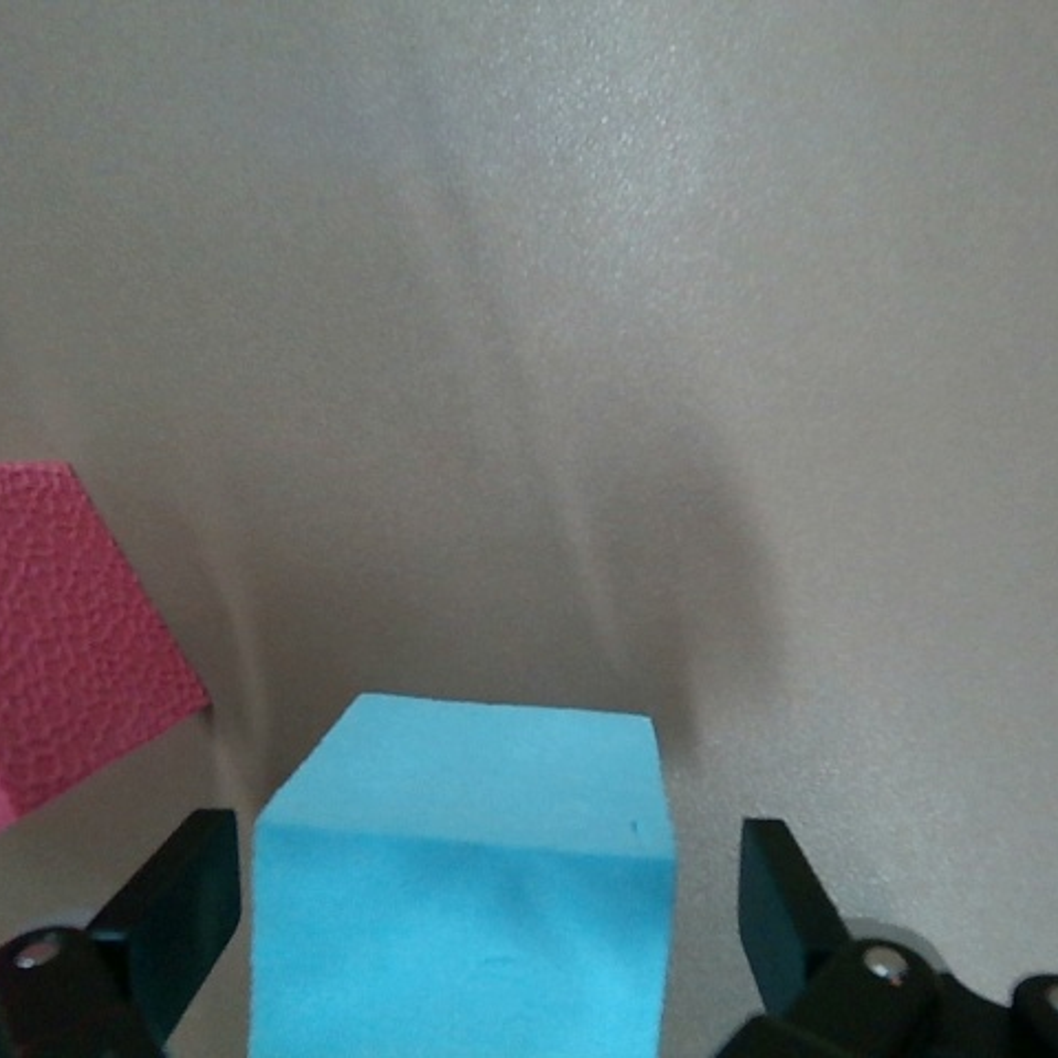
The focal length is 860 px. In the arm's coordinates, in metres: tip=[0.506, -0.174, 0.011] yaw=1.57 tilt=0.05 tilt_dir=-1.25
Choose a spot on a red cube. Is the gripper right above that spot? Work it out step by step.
Red cube: at (34, 616)
Where the gripper would land: (491, 861)
Gap right in the image ≈ -0.075 m
Gap up in the image ≈ 0.052 m
Image right, in the arm's axes = (cos(yaw), sin(yaw)) = (cos(1.57), sin(1.57)) = (0.001, 1.000)
Image up, in the arm's axes = (-sin(yaw), cos(yaw)) = (-1.000, 0.001)
Move = gap right · image right + gap up · image up = -0.075 · (0.001, 1.000) + 0.052 · (-1.000, 0.001) = (-0.052, -0.075) m
Target = tip + move = (0.506, -0.174) + (-0.052, -0.075) = (0.454, -0.249) m
Length of the move = √((-0.052)² + (-0.075)²) = 0.091 m
Lined up (within 0.02 m)? 0.091 ≥ 0.02, so no
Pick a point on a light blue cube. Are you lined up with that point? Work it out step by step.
Light blue cube: at (472, 860)
Where the gripper would land: (491, 861)
Gap right in the image ≈ 0.003 m
Gap up in the image ≈ 0.021 m
Image right, in the arm's axes = (cos(yaw), sin(yaw)) = (cos(1.57), sin(1.57)) = (0.001, 1.000)
Image up, in the arm's axes = (-sin(yaw), cos(yaw)) = (-1.000, 0.001)
Move = gap right · image right + gap up · image up = 0.003 · (0.001, 1.000) + 0.021 · (-1.000, 0.001) = (-0.021, 0.003) m
Target = tip + move = (0.506, -0.174) + (-0.021, 0.003) = (0.485, -0.171) m
Length of the move = √((-0.021)² + 0.003²) = 0.021 m
Lined up (within 0.02 m)? 0.021 ≥ 0.02, so no
